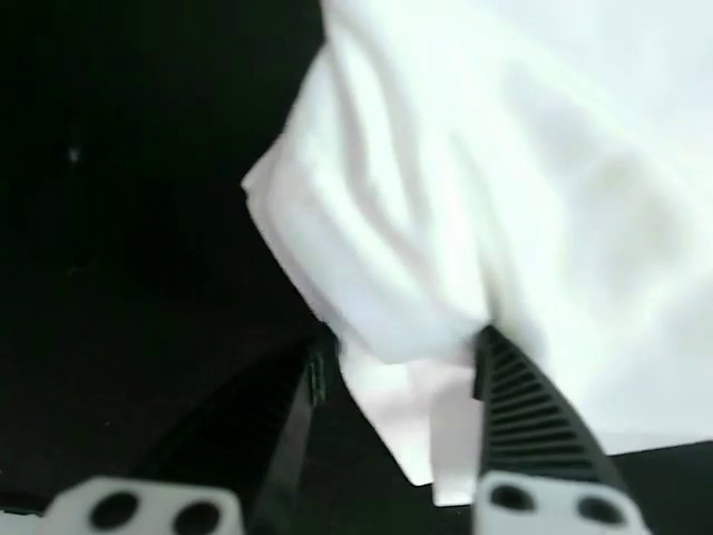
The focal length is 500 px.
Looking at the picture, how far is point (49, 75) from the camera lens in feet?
0.356

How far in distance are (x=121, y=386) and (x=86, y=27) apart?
4.17 inches

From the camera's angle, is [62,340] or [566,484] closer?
[566,484]

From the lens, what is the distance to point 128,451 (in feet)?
0.588

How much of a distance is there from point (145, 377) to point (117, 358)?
0.033 ft

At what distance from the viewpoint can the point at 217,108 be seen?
108mm

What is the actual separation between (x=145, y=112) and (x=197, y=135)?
0.012 meters

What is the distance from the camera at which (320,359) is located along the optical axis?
120 millimetres

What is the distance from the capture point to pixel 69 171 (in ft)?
0.393

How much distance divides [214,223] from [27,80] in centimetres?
4.9

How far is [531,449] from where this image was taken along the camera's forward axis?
8.7 cm

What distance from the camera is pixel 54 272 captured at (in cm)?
13.7

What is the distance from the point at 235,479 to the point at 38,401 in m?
0.122

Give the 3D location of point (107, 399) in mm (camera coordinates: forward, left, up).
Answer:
(164, 79, -45)

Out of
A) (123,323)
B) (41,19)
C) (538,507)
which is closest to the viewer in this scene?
(538,507)

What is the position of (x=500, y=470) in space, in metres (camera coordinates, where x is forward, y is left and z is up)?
(0.083, -0.024, -0.035)

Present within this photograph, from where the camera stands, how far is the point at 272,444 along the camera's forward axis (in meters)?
0.089

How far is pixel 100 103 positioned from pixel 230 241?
41 millimetres

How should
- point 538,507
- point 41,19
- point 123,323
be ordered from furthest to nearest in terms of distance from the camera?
point 123,323, point 41,19, point 538,507

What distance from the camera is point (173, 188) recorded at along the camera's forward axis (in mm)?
120

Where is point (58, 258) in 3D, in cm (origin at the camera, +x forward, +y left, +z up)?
(13.5, 7.7, 0.0)

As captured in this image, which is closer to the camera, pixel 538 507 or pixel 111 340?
pixel 538 507

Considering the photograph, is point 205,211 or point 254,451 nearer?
point 254,451
